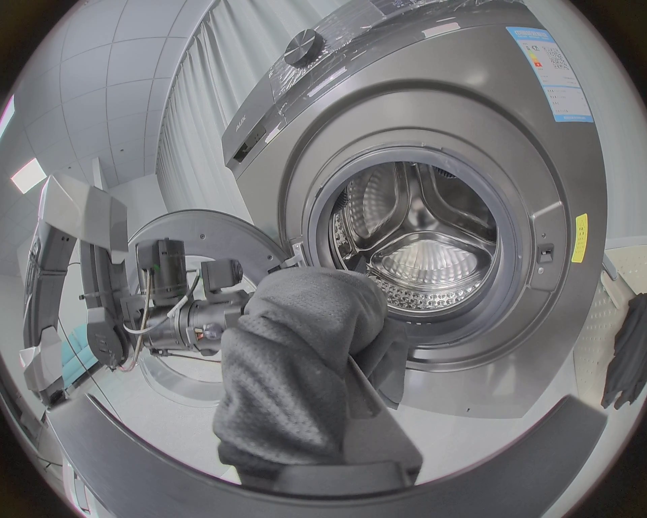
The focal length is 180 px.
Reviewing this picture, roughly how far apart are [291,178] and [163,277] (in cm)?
23.7

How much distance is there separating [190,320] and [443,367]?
0.402 metres

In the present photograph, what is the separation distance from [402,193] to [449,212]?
13.6 centimetres

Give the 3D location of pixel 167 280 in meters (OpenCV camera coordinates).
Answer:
(-0.174, 0.025, 0.153)

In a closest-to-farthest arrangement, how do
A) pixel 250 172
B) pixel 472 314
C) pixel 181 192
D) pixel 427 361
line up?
pixel 472 314 < pixel 427 361 < pixel 250 172 < pixel 181 192

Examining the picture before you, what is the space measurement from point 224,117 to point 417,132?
142.4 cm

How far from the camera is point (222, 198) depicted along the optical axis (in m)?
1.372

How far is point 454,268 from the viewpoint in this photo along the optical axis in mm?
437

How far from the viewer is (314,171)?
25.0cm

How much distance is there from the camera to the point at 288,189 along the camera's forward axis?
11.60 inches

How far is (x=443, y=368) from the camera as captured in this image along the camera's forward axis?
0.832 feet

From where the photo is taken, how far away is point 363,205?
0.551 metres

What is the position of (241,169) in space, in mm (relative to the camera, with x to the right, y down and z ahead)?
(-179, -194, 333)

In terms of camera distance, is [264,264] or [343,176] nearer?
[343,176]

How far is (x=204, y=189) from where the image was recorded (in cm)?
156.3

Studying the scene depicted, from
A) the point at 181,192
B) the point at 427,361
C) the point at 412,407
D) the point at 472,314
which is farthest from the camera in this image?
the point at 181,192

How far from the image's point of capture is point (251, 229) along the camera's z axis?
31.2 centimetres

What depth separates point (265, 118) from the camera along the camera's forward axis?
0.230 meters

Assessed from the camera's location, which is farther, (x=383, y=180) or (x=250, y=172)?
(x=383, y=180)

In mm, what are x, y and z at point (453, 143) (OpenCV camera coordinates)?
(133, -119, 135)

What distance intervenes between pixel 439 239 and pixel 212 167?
5.711 feet

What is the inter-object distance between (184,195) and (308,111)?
2888mm

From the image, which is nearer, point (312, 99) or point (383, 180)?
point (312, 99)
